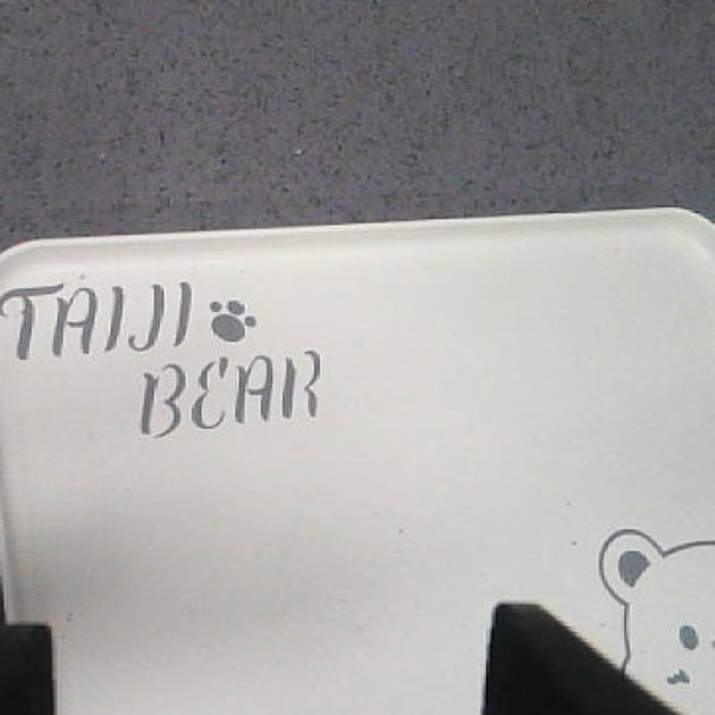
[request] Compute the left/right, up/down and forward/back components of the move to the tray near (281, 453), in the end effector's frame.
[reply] Right: 1.2cm, down: 8.4cm, forward: 26.9cm
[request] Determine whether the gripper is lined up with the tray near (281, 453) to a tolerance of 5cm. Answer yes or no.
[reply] No
